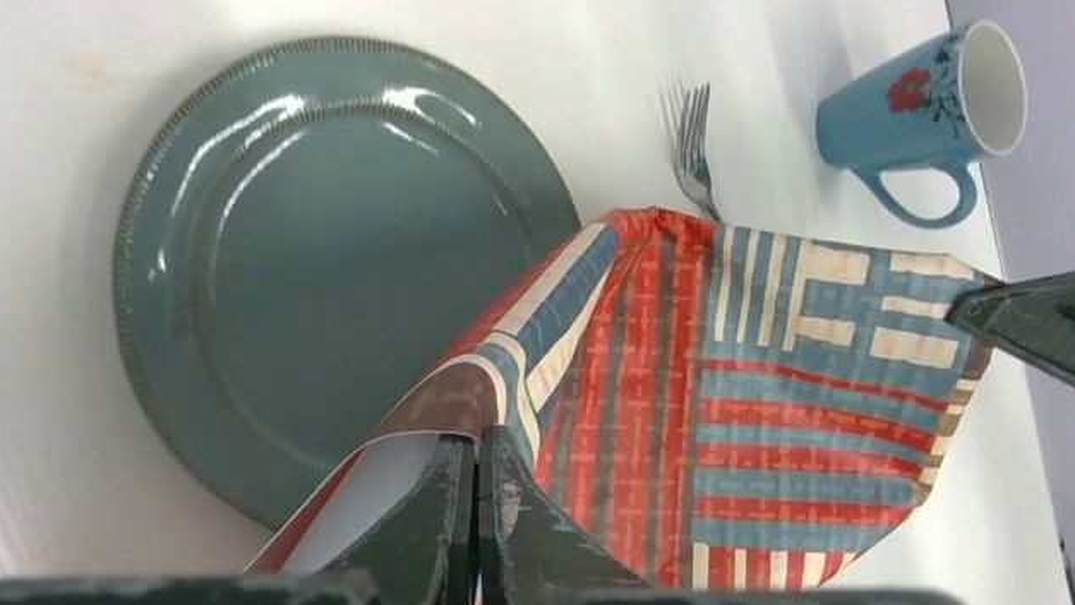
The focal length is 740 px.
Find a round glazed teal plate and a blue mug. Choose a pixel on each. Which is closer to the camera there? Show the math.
Round glazed teal plate: at (347, 203), depth ~ 32.6 cm
Blue mug: at (928, 113), depth ~ 44.1 cm
Comparison: 32.6 < 44.1
Answer: round glazed teal plate
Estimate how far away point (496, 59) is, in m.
0.379
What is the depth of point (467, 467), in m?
0.116
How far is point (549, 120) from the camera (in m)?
0.396
